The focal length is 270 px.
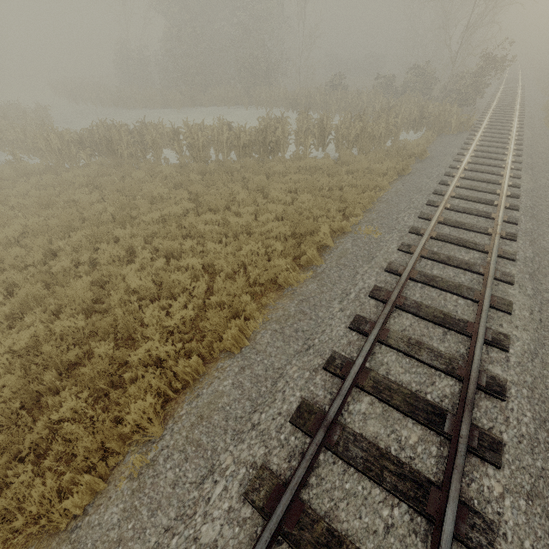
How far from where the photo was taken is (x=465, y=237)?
7.56 m

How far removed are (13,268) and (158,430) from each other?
7076mm

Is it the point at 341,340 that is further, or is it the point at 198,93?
the point at 198,93

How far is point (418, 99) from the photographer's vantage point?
63.8 feet

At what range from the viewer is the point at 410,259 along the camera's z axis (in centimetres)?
673

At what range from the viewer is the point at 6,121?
60.8 feet

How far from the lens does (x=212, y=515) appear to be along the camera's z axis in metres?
3.22

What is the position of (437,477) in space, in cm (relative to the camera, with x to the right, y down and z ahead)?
(203, 253, 343)

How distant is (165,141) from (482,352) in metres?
18.8

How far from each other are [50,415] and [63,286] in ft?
11.8

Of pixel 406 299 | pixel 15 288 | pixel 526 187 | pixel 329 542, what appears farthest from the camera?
pixel 526 187

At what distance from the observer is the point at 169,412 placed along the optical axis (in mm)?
4539

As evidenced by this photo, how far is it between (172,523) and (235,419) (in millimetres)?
1331

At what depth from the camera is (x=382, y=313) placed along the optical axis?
17.1ft

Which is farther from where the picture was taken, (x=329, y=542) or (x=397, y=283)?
(x=397, y=283)

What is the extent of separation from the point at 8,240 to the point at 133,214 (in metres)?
3.73

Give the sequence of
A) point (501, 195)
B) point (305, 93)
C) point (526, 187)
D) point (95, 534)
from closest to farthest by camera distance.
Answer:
point (95, 534) → point (501, 195) → point (526, 187) → point (305, 93)

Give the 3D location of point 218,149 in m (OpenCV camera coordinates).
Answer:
(-3.12, -6.94, 15.26)

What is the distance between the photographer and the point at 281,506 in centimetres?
308

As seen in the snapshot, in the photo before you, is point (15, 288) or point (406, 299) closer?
point (406, 299)

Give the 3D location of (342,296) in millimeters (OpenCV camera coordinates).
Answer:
(1510, 484, 6078)

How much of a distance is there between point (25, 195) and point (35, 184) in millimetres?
873

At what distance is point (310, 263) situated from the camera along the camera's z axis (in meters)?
7.50
